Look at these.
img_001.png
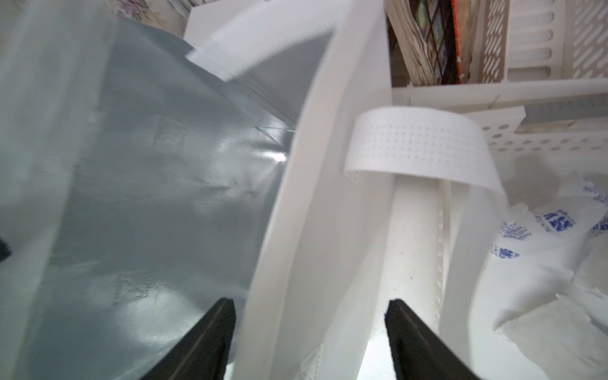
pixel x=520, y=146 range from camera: 238 millimetres
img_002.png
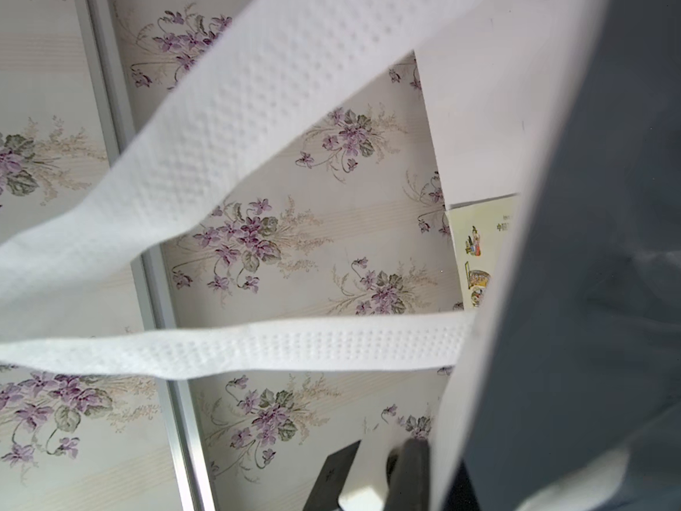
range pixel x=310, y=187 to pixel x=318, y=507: 448 millimetres
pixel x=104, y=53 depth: 483 millimetres
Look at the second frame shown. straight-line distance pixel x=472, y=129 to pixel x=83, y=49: 457 millimetres
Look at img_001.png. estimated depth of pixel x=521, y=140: 230 millimetres
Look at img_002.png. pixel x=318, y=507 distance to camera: 169 millimetres
